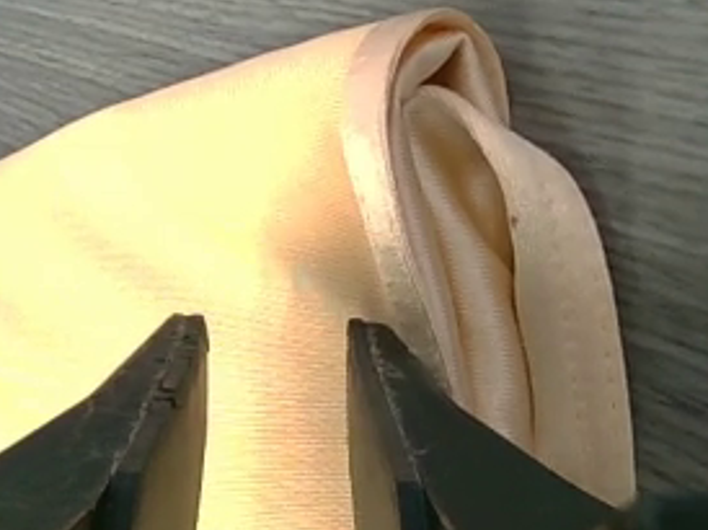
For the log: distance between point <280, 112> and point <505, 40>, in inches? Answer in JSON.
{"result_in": 1.4}
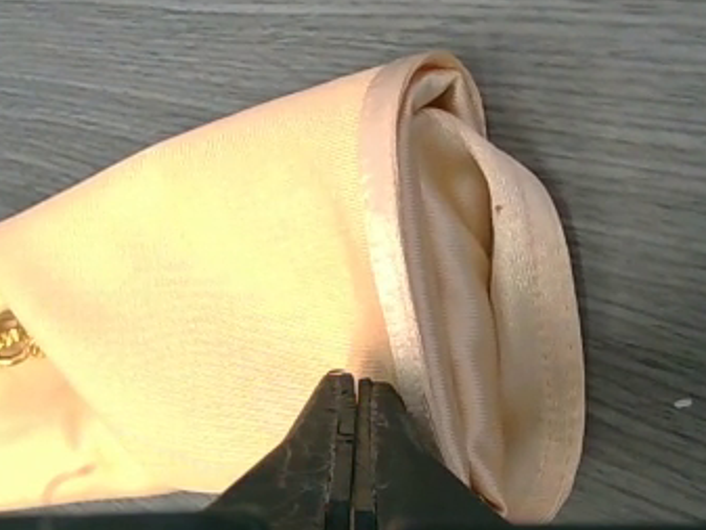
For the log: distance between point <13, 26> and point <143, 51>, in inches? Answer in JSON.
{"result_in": 2.6}
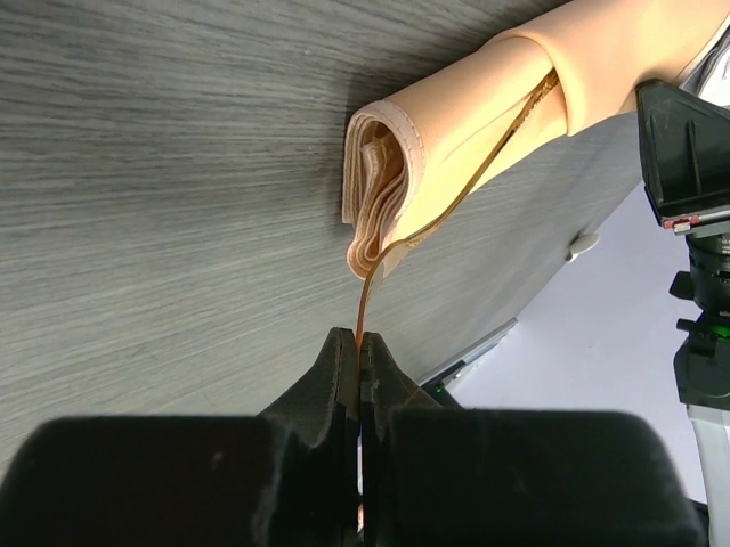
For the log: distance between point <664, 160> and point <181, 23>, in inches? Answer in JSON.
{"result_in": 12.1}
